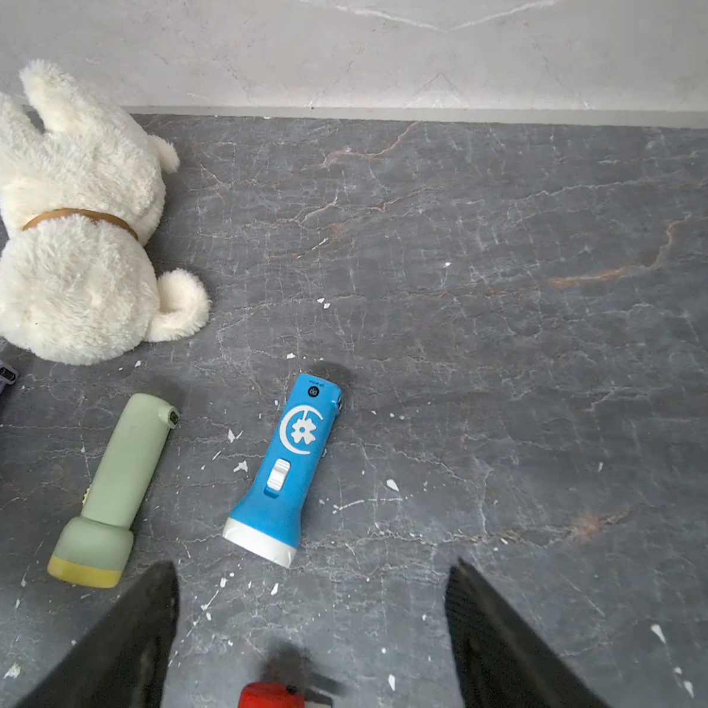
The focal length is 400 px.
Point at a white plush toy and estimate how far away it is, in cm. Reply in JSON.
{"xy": [71, 296], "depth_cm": 27.8}
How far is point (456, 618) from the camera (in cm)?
8.9
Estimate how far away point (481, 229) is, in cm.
34.0
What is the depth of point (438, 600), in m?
0.245
